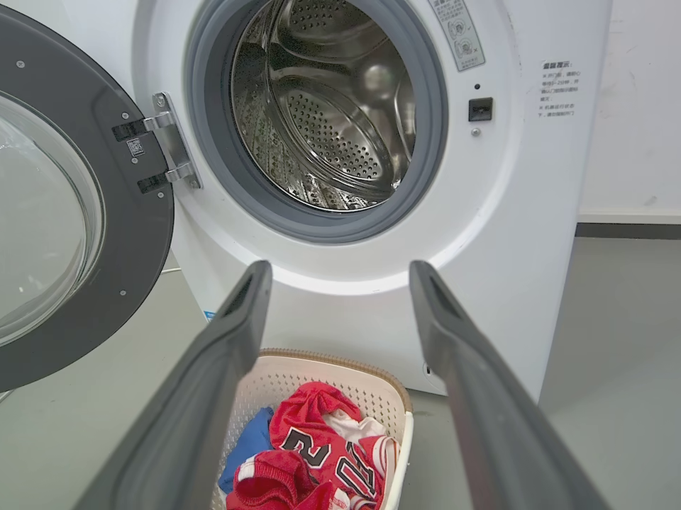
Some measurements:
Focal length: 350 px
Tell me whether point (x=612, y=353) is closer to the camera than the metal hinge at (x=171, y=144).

no

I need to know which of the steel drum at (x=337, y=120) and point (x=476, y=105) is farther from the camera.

the steel drum at (x=337, y=120)

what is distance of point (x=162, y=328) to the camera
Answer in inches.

36.7 in

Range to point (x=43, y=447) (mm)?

666 mm

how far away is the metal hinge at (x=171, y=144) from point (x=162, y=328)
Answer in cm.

61.2 cm

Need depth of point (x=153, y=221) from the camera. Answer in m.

0.494 m

